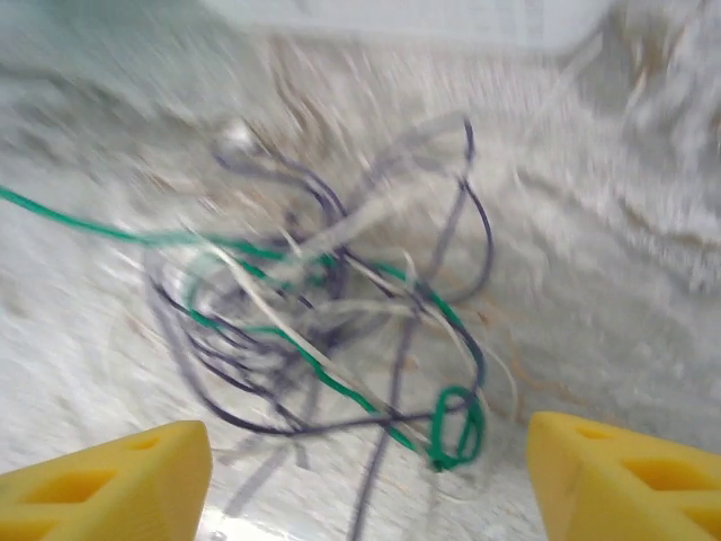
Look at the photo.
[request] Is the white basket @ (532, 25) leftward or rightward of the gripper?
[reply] right
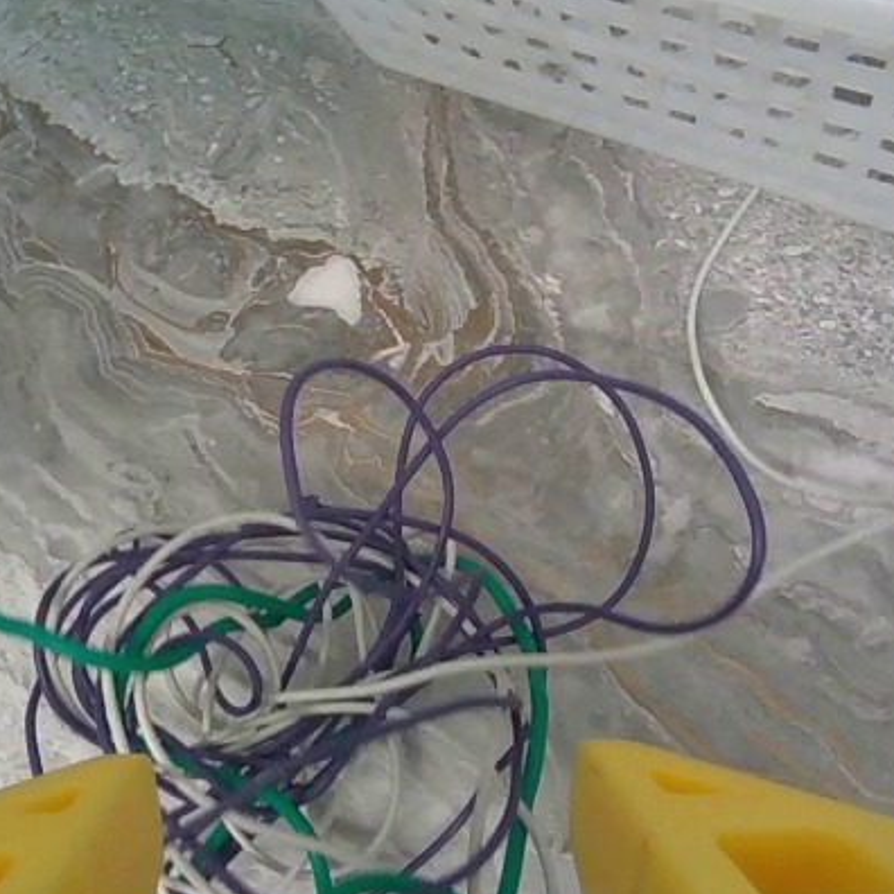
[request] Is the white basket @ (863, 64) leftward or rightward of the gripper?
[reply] right
